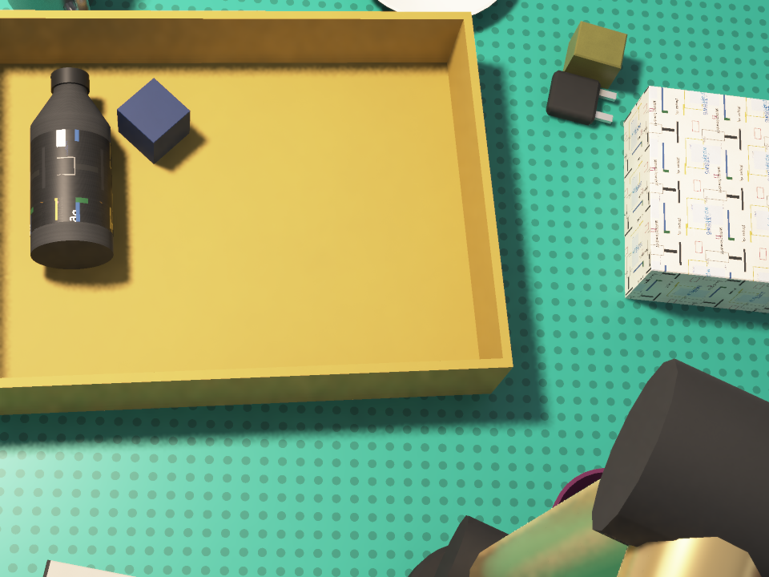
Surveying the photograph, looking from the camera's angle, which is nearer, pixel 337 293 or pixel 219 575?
pixel 219 575

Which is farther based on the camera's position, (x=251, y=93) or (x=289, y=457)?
(x=251, y=93)

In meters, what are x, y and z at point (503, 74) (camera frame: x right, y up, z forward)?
(0.103, 0.184, 1.202)

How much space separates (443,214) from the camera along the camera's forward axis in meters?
1.15

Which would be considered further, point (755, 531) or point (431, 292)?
point (431, 292)

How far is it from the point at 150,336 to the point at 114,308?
0.04 m

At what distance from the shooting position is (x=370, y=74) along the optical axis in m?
1.18

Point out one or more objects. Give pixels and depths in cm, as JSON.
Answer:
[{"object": "plug", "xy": [577, 98], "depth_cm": 118.8}, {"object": "bottle", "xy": [70, 178], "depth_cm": 104.3}]

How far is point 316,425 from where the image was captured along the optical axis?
1.07 meters

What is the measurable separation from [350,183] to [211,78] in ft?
0.48

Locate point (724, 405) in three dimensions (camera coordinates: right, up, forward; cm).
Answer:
(12.4, -4.2, 50.7)

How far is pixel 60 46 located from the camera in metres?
1.11

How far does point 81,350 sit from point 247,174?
0.646 ft

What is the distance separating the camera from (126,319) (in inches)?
42.39

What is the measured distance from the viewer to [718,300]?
114.0 cm

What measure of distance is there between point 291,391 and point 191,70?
0.29 metres

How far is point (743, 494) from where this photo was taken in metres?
0.49

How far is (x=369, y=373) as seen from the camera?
1016 mm
